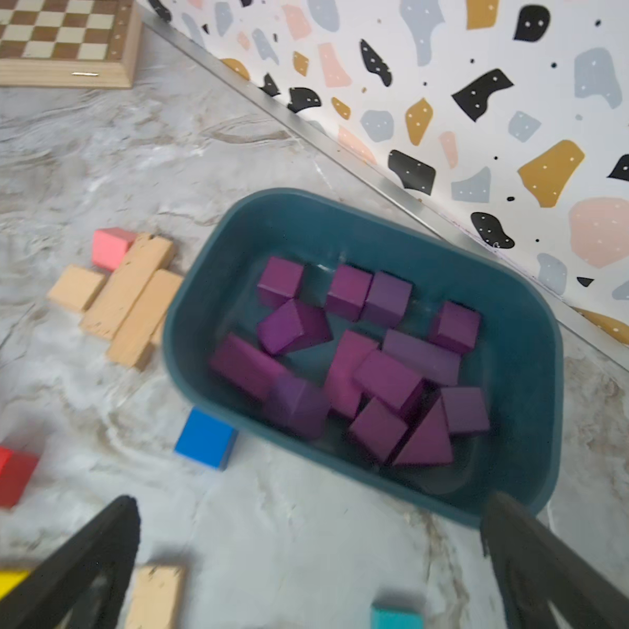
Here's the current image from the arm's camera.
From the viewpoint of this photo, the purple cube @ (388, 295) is 0.274m away.
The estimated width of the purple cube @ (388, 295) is 0.031m.
